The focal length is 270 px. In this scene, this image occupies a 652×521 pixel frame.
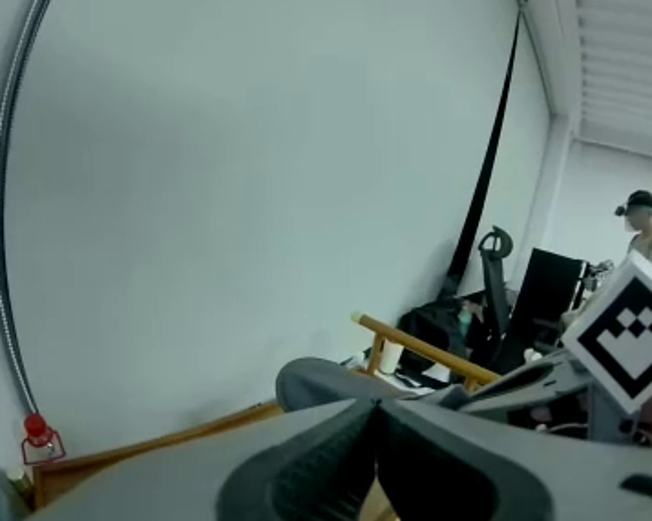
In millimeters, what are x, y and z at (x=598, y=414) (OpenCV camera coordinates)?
(156, 93, 102)

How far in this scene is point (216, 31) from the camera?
0.39 metres

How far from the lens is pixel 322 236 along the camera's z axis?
712 millimetres

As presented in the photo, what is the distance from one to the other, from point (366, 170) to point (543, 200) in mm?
2758

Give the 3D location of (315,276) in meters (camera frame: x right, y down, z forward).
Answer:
(-0.030, 0.044, 0.737)

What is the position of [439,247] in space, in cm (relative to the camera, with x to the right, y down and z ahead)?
(55.6, -6.4, 127.7)

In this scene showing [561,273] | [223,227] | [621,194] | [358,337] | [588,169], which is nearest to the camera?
[223,227]

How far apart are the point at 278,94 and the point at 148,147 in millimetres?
266

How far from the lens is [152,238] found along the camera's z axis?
43.6 centimetres

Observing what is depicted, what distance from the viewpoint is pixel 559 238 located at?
110.99 inches

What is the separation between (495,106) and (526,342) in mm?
1456

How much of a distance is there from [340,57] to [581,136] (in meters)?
4.02

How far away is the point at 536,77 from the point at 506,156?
3.192ft

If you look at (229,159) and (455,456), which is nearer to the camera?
(455,456)

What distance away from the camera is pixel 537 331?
4.454 ft

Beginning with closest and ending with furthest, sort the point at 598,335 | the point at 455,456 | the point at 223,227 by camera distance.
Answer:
the point at 455,456
the point at 598,335
the point at 223,227

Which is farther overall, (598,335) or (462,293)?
(462,293)

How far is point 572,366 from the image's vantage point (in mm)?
141

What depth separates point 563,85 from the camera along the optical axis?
167.9 cm

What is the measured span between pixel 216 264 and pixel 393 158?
607mm

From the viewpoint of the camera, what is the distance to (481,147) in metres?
1.26

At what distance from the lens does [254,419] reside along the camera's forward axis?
44.4cm

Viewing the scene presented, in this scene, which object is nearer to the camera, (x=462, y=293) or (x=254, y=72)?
(x=254, y=72)
